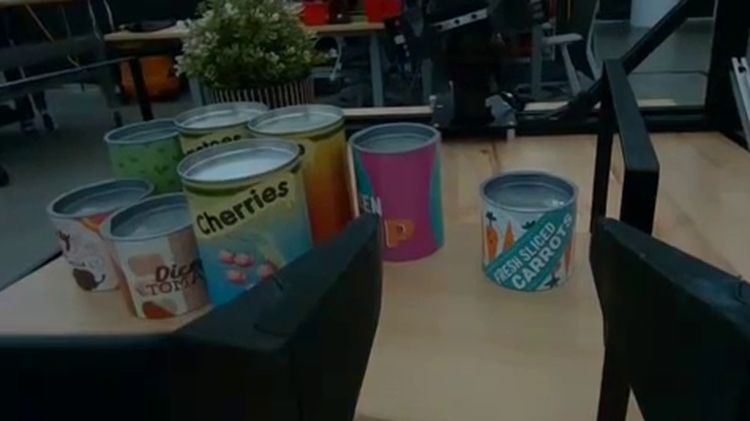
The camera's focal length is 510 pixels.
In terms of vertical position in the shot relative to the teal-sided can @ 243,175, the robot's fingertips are further down.
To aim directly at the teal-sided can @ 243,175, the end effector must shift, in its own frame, down.
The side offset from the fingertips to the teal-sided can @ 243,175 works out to 12.1 centimeters left.
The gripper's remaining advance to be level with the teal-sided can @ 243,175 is 15.4 centimeters.
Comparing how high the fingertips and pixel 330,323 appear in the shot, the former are higher.
